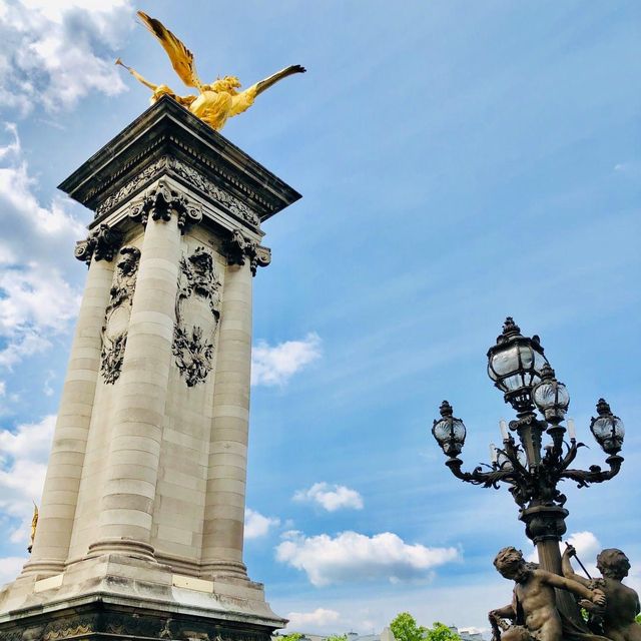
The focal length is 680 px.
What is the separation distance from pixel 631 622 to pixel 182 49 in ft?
65.6

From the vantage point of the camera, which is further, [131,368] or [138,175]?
[138,175]

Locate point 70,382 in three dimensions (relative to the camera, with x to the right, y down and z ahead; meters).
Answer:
(-6.29, 1.55, 17.09)

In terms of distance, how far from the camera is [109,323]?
58.4ft

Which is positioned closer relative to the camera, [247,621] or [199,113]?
[247,621]

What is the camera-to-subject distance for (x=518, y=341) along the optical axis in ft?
35.0

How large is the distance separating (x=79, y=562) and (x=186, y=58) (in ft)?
50.9

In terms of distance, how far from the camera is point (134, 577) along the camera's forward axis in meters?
12.6

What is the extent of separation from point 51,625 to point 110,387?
5.55 metres

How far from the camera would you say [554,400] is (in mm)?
9484

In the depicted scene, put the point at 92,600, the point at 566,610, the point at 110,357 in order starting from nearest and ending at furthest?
1. the point at 566,610
2. the point at 92,600
3. the point at 110,357

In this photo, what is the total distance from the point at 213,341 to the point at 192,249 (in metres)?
2.58

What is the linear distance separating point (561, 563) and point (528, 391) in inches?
98.9

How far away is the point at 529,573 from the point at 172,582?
779 cm

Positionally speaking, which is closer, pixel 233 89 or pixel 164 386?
pixel 164 386

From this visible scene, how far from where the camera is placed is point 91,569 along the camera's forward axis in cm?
1257

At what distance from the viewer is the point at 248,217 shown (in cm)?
2031

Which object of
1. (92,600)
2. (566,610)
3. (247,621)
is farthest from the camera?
(247,621)

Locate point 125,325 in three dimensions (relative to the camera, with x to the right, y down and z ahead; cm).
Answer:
(-494, 11, 1720)

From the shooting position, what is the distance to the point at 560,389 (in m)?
9.57

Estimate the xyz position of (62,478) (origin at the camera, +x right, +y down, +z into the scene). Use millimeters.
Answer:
(-5975, 3655, 15727)

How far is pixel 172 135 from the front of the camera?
18531mm

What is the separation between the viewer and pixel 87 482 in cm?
1558
